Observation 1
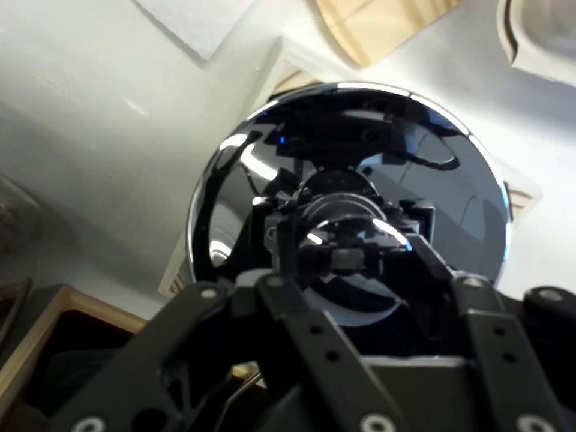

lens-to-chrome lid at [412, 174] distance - 192 millimeters
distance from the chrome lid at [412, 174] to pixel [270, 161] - 61 millimeters
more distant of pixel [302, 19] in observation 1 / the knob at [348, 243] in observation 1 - Pixel [302, 19] in observation 1
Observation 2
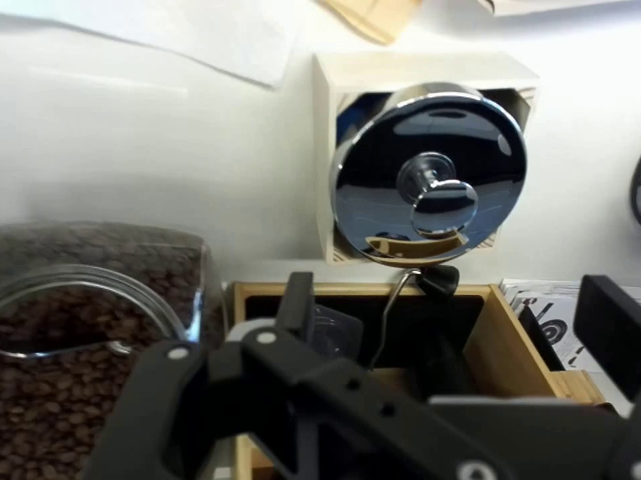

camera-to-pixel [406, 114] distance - 270 millimeters
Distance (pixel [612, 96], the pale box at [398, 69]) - 195 millimeters
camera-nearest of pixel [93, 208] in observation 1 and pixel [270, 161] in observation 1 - Pixel [270, 161] in observation 1
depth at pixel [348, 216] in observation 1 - 179 millimeters
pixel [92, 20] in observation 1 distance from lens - 214 millimeters
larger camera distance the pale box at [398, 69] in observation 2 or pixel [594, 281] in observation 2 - The pale box at [398, 69] in observation 2
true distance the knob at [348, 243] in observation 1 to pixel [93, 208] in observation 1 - 169 millimeters
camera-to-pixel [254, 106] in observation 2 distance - 334 millimeters
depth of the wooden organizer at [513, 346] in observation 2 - 435 millimeters
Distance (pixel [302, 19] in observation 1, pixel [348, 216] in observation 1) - 105 millimeters
